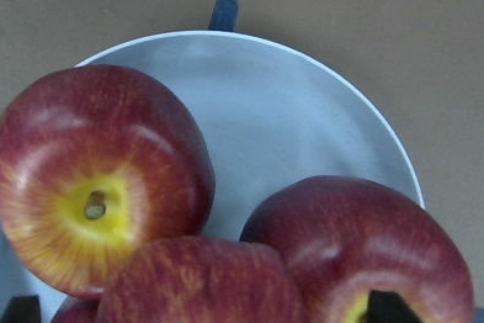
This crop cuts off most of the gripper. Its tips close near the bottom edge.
[request] In this image, how far are the gripper's fingertips from the apple at <201, 318>?
[reply] 3.9 cm in a straight line.
